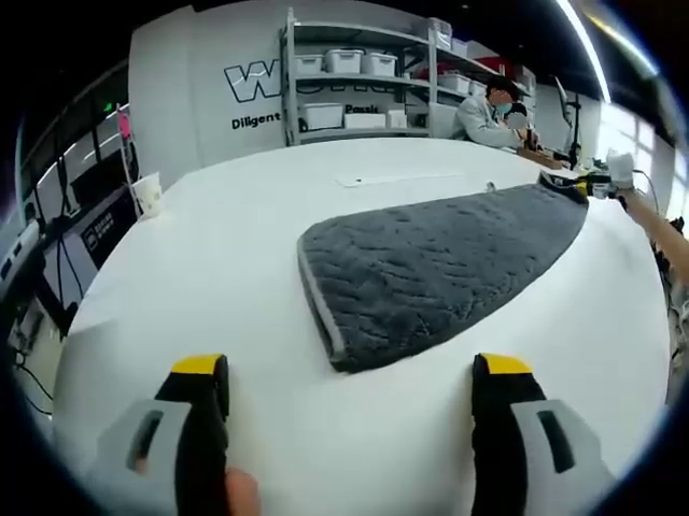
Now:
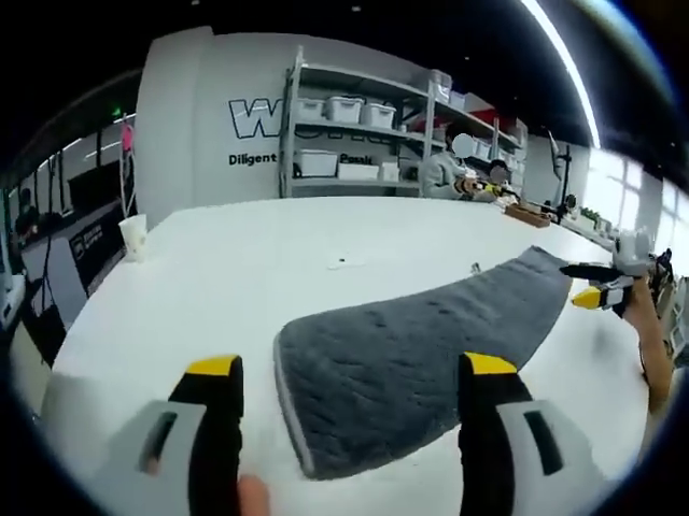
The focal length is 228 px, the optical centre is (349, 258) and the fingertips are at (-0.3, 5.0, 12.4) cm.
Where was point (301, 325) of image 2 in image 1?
[324, 224]
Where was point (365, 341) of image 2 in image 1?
[390, 232]
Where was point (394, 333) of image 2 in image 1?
[419, 226]
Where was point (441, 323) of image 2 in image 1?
[463, 221]
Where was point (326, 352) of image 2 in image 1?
[352, 241]
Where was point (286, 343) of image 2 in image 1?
[310, 237]
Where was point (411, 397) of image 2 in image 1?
[444, 277]
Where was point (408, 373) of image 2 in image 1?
[437, 257]
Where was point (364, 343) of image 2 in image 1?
[389, 234]
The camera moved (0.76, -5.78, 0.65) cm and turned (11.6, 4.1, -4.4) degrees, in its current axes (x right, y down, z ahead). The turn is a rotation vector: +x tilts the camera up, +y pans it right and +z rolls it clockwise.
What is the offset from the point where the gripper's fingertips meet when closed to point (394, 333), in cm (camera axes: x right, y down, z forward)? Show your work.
In image 1: (419, 226)
Lens distortion: too large to triangulate
Depth ≈ 21.8 cm
Right of the camera ≈ 4.5 cm
Down from the camera ≈ 7.5 cm
Offset = (right, down, depth) - fingertips = (4.5, 7.5, 21.8) - (-0.3, 5.0, 12.4) = (4.8, 2.5, 9.4) cm
If I closed now, would that point be between the fingertips? no
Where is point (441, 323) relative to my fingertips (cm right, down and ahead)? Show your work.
In image 1: (463, 221)
Lens distortion: too large to triangulate
Depth ≈ 23.5 cm
Right of the camera ≈ 10.4 cm
Down from the camera ≈ 7.2 cm
Offset = (right, down, depth) - fingertips = (10.4, 7.2, 23.5) - (-0.3, 5.0, 12.4) = (10.7, 2.2, 11.1) cm
If I closed now, would that point be between the fingertips? no
